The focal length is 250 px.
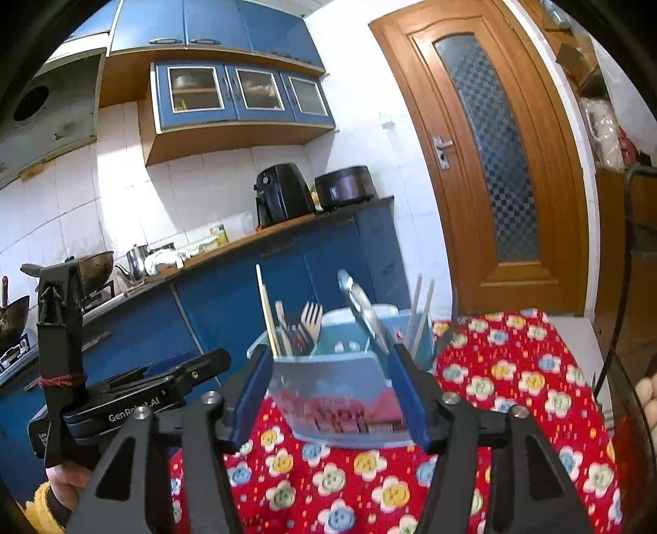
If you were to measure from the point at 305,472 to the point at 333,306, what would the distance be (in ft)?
2.684

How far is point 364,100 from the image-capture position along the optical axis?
3.967 feet

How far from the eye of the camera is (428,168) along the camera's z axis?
1.181 meters

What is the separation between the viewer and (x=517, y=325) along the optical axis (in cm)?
34.9

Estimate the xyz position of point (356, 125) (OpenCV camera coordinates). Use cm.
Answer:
(16.7, -99.2, 132.6)

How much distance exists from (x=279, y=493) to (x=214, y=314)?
54.6 centimetres

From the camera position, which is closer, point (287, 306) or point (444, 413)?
point (444, 413)

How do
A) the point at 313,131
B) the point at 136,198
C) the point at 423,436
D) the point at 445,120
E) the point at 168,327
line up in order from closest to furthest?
the point at 423,436, the point at 168,327, the point at 136,198, the point at 445,120, the point at 313,131

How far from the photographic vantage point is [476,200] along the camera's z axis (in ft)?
3.579

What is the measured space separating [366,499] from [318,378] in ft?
0.468

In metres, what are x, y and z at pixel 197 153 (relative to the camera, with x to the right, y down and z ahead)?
(-0.678, -0.676, 1.036)

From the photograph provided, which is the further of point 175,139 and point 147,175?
point 147,175

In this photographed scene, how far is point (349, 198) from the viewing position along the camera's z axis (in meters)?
1.260

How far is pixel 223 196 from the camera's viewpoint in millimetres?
1179

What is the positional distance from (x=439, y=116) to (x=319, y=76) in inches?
34.06

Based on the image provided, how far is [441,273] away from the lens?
142.2 cm

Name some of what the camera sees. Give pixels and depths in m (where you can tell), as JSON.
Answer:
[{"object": "caddy", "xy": [337, 394], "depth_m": 0.227}, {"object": "metal spoon", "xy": [361, 312], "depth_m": 0.259}, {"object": "wooden fork", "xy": [311, 321], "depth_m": 0.284}, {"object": "yellow sleeve", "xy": [42, 510]}]

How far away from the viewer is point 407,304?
1.578 meters
